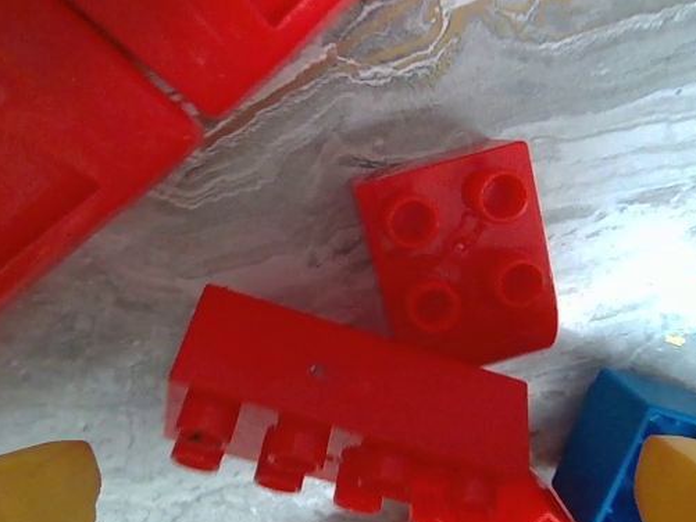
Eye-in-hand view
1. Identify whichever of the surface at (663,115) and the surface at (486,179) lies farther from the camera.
The surface at (663,115)
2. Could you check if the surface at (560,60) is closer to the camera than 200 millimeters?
Yes
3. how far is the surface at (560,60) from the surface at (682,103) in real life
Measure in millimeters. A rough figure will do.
29 millimeters
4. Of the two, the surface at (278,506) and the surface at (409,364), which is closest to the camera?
The surface at (409,364)
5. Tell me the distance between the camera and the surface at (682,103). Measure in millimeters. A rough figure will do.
114 millimeters
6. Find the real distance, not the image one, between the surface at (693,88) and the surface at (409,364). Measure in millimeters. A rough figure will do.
84 millimeters
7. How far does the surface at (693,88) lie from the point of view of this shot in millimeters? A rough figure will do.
113 millimeters
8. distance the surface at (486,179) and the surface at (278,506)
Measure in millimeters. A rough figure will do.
91 millimeters
